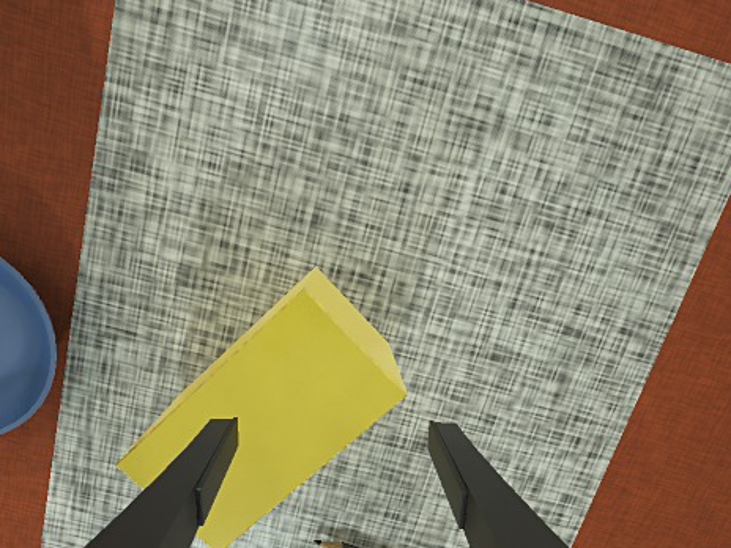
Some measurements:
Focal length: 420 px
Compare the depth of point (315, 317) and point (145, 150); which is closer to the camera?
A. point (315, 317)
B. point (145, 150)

A

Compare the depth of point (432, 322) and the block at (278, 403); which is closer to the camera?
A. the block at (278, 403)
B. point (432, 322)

A

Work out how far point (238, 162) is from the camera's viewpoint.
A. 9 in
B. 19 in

A

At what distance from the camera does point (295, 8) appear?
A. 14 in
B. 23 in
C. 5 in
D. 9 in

D

